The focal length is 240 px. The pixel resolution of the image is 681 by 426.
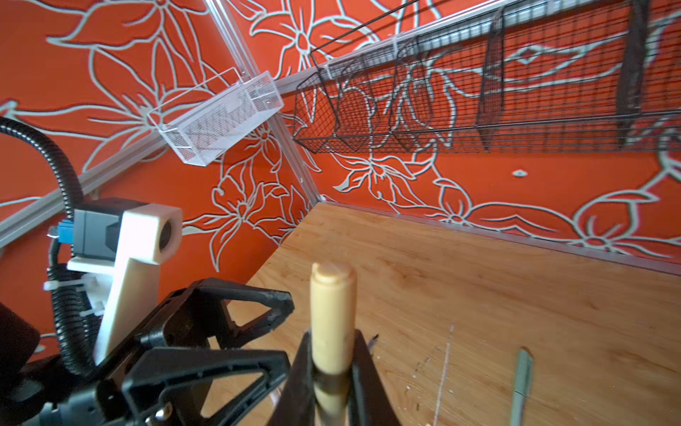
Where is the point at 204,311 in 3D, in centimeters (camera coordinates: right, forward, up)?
(-10.8, 20.1, -8.3)

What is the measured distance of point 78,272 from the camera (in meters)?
0.146

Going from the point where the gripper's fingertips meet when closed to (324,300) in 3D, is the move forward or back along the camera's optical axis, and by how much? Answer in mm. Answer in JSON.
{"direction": "back", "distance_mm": 29}

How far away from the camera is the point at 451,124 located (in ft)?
1.483

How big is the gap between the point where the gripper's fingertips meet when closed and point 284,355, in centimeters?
6.6

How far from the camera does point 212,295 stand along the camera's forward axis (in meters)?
0.200

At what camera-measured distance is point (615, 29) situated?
0.894 ft

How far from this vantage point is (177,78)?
57.6 centimetres

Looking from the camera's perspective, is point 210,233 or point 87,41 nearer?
point 87,41

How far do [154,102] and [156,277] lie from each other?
1.775 ft

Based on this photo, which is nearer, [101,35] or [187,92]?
[101,35]

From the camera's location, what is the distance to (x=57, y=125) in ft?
1.470

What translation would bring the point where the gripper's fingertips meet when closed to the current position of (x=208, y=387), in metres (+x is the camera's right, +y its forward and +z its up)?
(-0.090, 0.081, -0.074)

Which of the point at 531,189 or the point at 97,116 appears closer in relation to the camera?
the point at 531,189

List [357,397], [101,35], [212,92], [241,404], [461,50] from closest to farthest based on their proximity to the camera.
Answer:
[357,397] < [241,404] < [461,50] < [101,35] < [212,92]

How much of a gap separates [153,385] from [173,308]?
5.9cm

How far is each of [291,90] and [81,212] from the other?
0.553 m

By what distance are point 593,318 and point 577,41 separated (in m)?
0.364

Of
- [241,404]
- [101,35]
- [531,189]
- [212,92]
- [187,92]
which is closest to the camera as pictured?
[241,404]

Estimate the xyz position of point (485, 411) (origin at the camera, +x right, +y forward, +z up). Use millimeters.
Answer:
(213, 330, -268)

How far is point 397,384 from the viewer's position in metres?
0.392

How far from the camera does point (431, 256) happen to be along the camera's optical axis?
54.0cm

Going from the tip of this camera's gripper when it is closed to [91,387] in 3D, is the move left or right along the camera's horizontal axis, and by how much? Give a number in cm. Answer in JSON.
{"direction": "left", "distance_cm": 12.4}

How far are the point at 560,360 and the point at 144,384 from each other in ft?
1.603

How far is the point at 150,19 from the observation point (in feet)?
1.731

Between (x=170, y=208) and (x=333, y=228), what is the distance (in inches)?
23.77

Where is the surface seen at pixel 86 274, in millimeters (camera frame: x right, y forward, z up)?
(-151, 145, -40)
